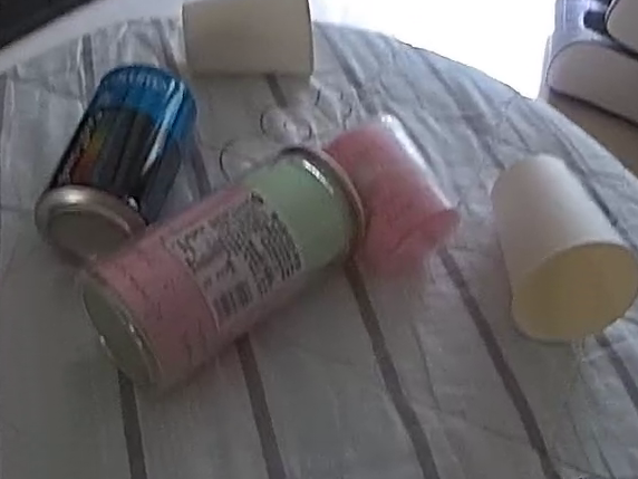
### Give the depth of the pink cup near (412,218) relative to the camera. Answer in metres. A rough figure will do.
0.34 m

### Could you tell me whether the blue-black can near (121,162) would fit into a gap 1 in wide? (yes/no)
no

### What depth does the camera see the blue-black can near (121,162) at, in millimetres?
343 mm

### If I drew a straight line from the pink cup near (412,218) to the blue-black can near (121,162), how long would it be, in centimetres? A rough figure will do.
15 cm

